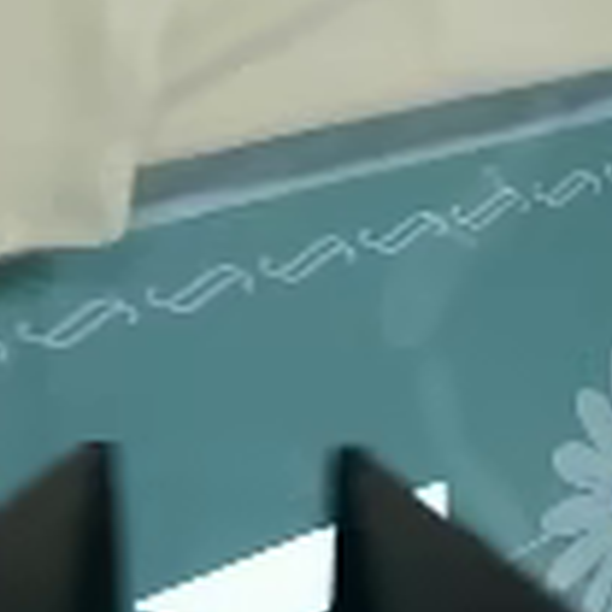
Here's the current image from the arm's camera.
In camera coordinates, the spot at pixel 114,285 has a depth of 33.1 centimetres.
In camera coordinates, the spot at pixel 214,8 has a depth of 33.7 centimetres.
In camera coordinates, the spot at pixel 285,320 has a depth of 36.9 centimetres.
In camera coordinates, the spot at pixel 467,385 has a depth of 42.1 centimetres.
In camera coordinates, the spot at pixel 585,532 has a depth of 47.0 centimetres.
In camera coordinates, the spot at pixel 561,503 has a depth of 46.0 centimetres.
